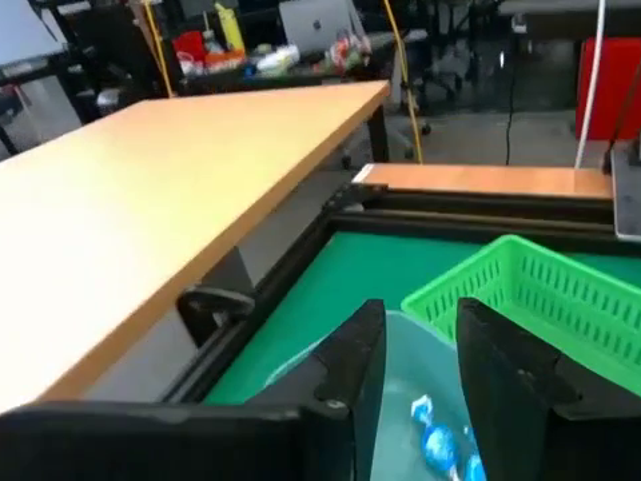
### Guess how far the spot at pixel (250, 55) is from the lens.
The spot at pixel (250, 55) has a depth from the camera of 2.02 m.

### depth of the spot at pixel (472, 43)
The spot at pixel (472, 43) has a depth from the camera of 3.09 m.

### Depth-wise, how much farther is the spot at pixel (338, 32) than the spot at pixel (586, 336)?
The range offset of the spot at pixel (338, 32) beyond the spot at pixel (586, 336) is 1.68 m.

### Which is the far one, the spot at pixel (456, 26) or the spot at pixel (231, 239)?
Of the spot at pixel (456, 26) and the spot at pixel (231, 239), the one sitting further away is the spot at pixel (456, 26).

